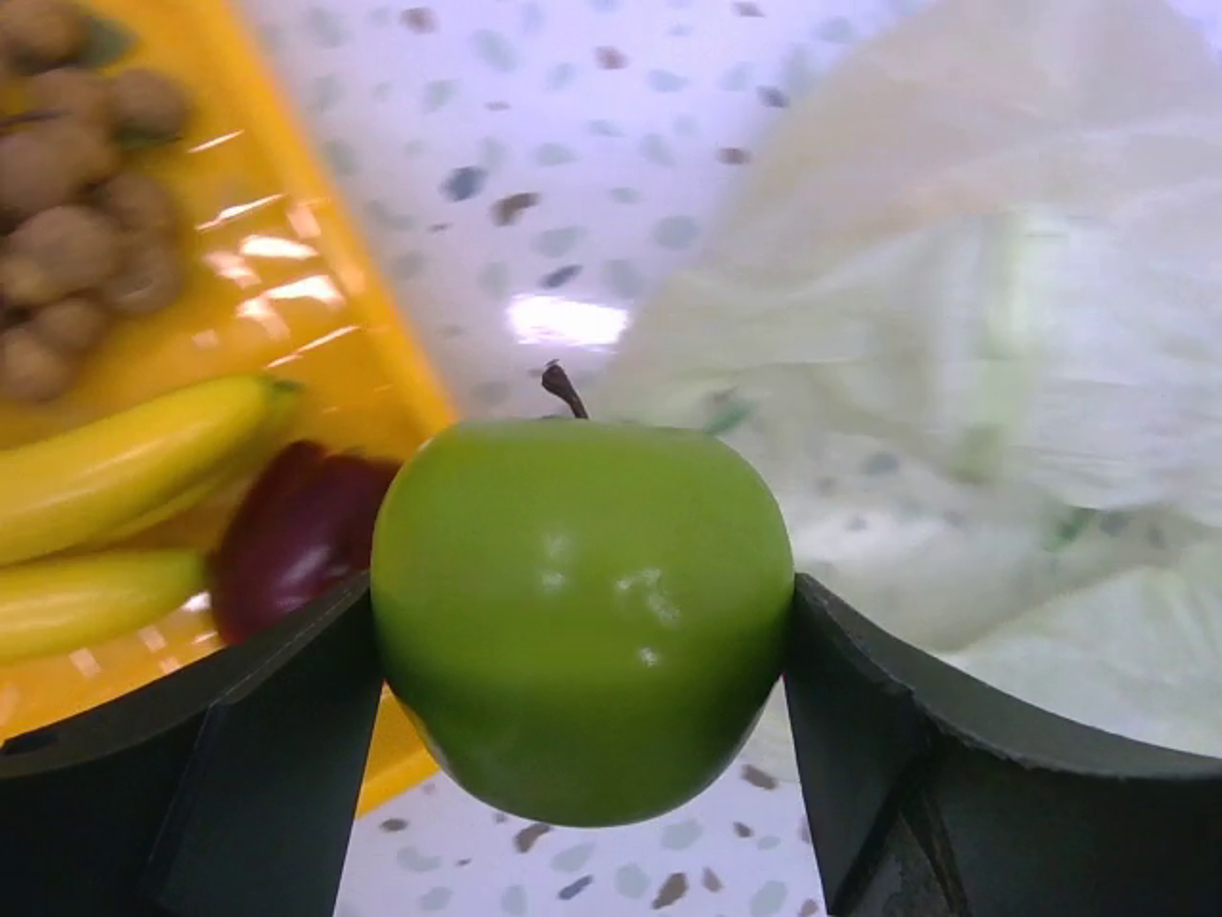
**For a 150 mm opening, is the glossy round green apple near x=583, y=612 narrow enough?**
Yes.

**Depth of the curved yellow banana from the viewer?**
~228 mm.

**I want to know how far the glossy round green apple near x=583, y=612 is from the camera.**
~104 mm.

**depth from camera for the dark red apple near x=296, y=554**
~237 mm.

